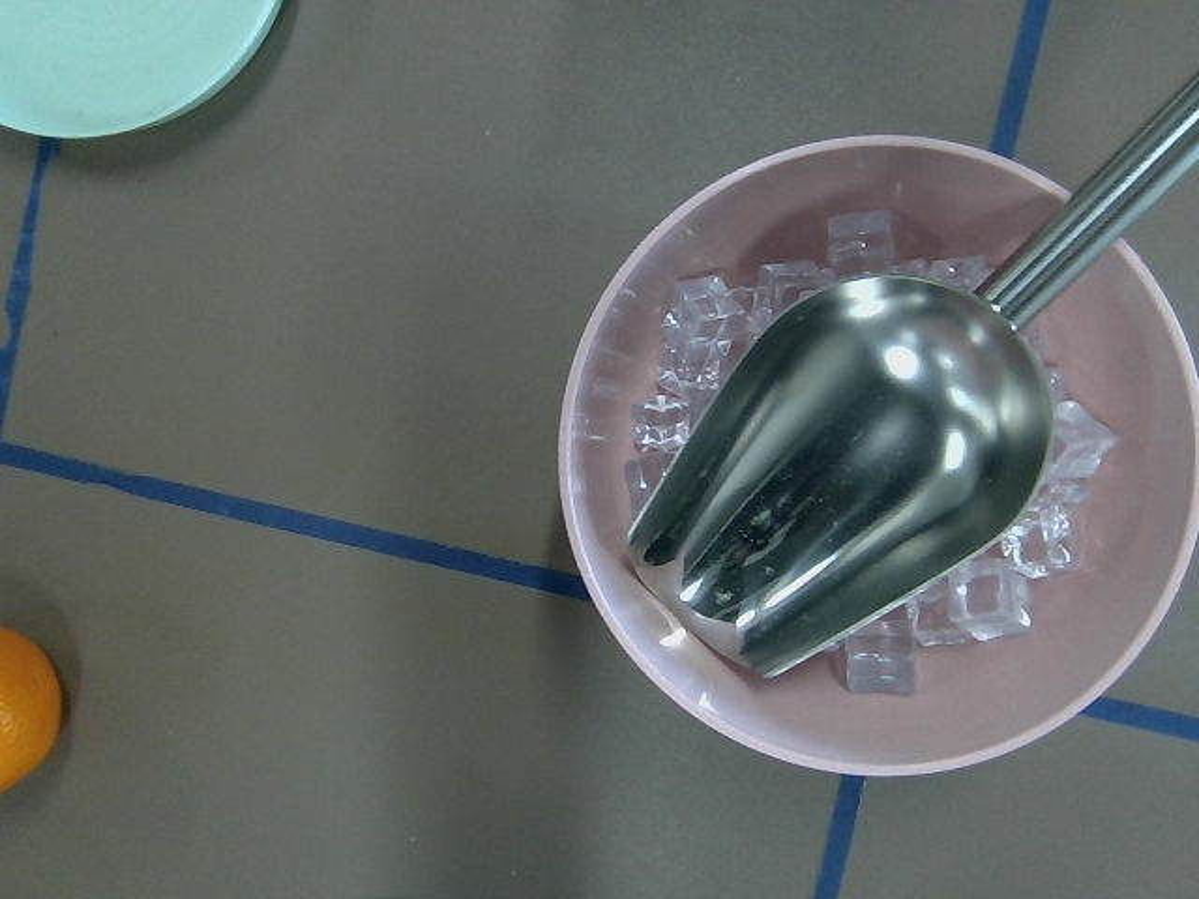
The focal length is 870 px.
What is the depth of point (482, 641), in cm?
37.7
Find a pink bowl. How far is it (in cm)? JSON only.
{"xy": [988, 697], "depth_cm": 29.6}
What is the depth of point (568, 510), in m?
0.277
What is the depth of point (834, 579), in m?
0.292
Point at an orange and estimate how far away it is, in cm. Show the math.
Pixel: (30, 693)
Edge pixels: (30, 641), (30, 770)
Apparent size = 770 - 641 = 129 px
Actual size ≈ 5.4 cm
Depth = focal length * actual size / apparent size = 870 * 5.4 / 129 = 36.4 cm
